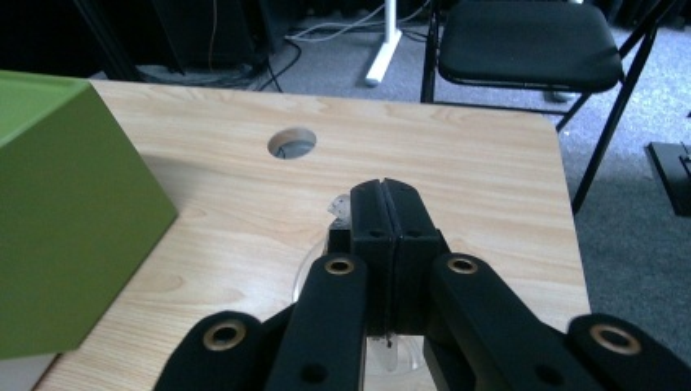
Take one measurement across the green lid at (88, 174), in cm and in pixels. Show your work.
True size ~ 16.4 cm
Opposite edges: (88, 82), (88, 333)
Apparent size = 333 - 82 = 251 px
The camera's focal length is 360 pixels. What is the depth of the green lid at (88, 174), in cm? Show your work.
Depth = focal length * true size / apparent size = 360 * 16.4 / 251 = 23.5 cm
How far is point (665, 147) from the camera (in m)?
1.10
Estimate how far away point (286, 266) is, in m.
0.26
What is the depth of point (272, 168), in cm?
33.5
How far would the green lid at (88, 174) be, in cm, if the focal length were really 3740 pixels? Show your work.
Depth = focal length * true size / apparent size = 3740 * 16.4 / 251 = 244.4 cm
